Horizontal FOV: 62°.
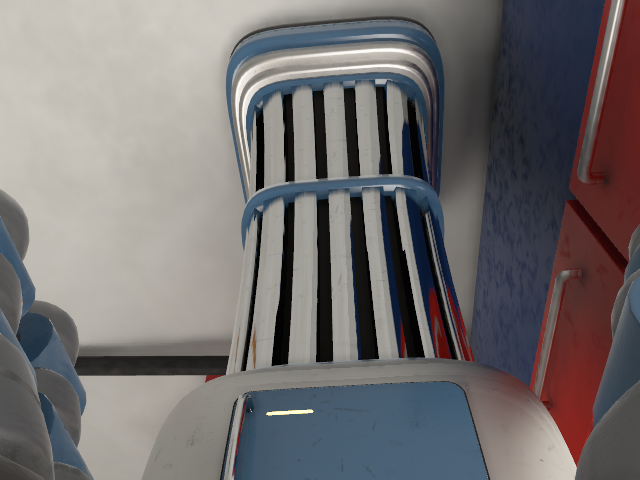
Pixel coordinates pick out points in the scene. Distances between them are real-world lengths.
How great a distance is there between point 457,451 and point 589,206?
52.4 centimetres

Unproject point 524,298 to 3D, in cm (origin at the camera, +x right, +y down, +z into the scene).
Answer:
(44.2, 12.7, 115.1)

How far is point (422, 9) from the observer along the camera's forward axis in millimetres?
1172

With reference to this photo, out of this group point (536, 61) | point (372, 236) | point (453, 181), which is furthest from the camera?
point (453, 181)

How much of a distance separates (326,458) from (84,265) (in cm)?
138.3

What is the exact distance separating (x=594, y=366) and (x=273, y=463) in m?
0.595

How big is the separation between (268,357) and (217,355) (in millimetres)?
1304

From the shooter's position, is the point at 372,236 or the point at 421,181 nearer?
the point at 372,236

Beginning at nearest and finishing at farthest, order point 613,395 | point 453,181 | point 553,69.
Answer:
1. point 613,395
2. point 553,69
3. point 453,181

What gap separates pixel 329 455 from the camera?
1.236ft

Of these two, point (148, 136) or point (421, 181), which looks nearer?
point (421, 181)

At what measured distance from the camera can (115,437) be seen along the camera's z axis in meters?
2.015

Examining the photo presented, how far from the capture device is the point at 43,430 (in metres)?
0.063

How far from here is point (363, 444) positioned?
0.382 m

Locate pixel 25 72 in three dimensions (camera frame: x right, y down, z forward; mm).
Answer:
(-694, -395, 1254)

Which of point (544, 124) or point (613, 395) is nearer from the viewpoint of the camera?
point (613, 395)

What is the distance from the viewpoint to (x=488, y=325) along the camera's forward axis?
58.05 inches

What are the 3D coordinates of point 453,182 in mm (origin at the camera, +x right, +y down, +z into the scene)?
(353, -152, 1407)

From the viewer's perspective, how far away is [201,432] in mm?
411

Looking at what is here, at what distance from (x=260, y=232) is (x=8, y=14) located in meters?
0.896

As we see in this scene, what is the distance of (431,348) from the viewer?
0.520 meters

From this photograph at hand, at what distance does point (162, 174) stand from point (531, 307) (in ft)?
3.137

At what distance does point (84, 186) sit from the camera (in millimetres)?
1421
